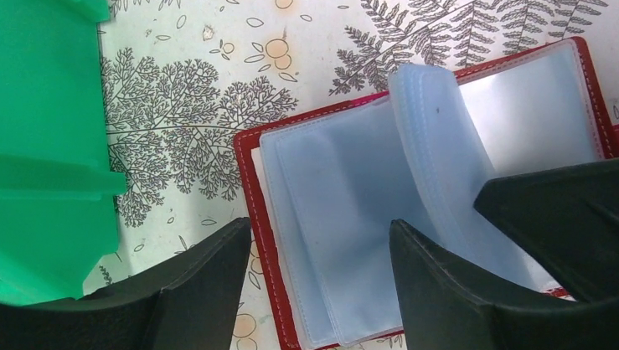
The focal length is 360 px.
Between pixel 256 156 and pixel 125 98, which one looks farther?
pixel 125 98

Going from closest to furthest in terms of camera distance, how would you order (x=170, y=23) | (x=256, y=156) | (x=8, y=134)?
(x=8, y=134) → (x=256, y=156) → (x=170, y=23)

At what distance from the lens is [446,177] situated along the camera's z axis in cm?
12.0

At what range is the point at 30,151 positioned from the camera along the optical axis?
13.3 centimetres

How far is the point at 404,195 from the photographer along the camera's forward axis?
0.490ft

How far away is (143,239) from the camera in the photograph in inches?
7.10

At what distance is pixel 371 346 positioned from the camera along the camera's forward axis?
0.519 ft

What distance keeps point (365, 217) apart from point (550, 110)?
0.085 m

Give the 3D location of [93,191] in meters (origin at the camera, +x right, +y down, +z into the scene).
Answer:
(-0.090, 0.007, 0.153)

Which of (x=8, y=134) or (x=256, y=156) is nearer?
(x=8, y=134)

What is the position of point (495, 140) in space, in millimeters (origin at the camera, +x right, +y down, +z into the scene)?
(74, -14, 140)

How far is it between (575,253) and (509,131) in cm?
5.5

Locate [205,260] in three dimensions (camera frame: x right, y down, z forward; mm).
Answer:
(-28, 23, 98)

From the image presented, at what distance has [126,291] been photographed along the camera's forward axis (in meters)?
0.075

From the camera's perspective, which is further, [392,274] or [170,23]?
[170,23]

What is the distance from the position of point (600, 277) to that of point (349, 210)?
0.087 metres

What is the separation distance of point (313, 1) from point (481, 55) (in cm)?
8.3

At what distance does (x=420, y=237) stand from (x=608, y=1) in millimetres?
141

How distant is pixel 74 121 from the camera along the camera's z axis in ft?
0.535

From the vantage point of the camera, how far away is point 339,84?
0.170 m

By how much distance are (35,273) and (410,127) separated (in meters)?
0.136

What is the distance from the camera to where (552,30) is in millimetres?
156

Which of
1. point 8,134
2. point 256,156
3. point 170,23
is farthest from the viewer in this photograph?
point 170,23
